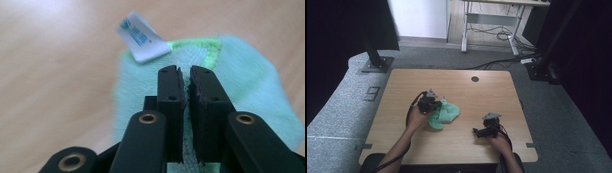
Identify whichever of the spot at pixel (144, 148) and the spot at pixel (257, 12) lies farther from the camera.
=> the spot at pixel (257, 12)
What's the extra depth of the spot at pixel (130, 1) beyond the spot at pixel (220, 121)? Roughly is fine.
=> approximately 15 centimeters
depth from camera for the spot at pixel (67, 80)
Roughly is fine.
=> approximately 20 centimeters
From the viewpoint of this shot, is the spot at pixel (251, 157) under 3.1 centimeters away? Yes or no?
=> no
